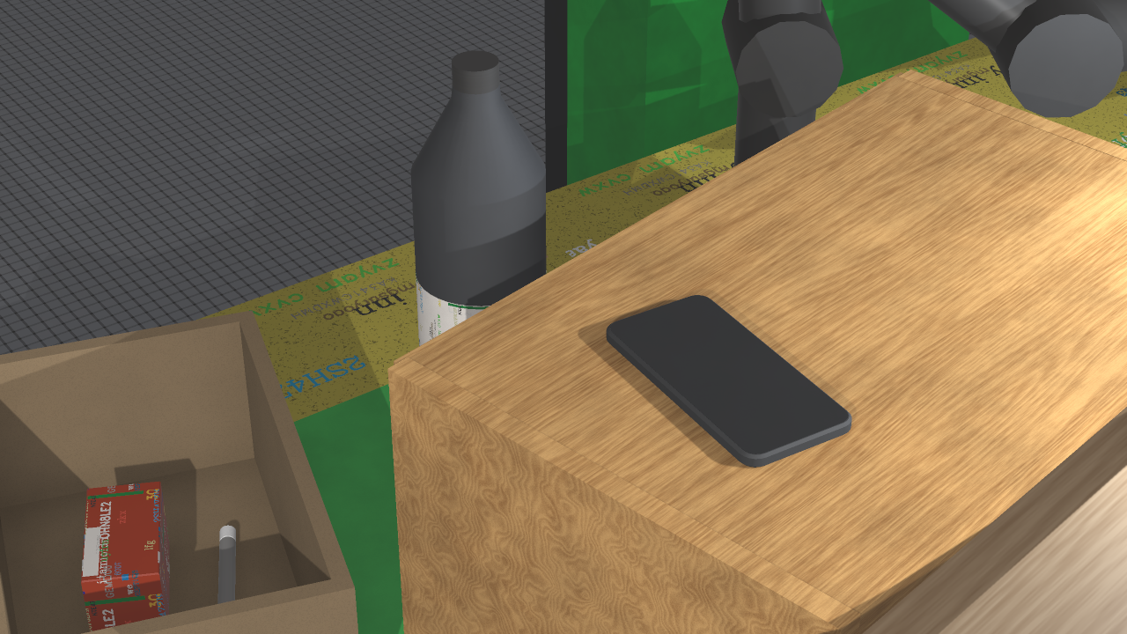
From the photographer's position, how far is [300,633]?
110.0cm

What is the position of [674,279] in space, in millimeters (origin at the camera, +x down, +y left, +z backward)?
(-22, -65, -1125)

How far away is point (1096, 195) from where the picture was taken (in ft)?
3.96

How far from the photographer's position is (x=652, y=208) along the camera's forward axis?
5.528 feet

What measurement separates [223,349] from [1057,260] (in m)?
0.56

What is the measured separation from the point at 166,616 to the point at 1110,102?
1.14m

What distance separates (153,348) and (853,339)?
0.50 meters

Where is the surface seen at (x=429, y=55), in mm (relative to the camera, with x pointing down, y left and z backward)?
(-526, 270, -3904)

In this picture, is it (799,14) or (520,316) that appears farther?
(799,14)

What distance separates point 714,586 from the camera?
0.93 m

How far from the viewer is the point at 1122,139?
1789 millimetres

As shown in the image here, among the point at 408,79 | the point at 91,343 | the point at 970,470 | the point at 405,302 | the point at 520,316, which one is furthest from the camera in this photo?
the point at 408,79

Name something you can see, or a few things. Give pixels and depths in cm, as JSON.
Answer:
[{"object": "box", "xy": [125, 555], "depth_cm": 121.3}]

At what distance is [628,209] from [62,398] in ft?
1.85

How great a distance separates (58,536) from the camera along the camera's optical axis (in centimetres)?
131.2

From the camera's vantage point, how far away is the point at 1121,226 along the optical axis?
1175mm

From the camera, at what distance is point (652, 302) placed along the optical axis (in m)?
1.10

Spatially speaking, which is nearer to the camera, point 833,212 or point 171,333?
point 833,212
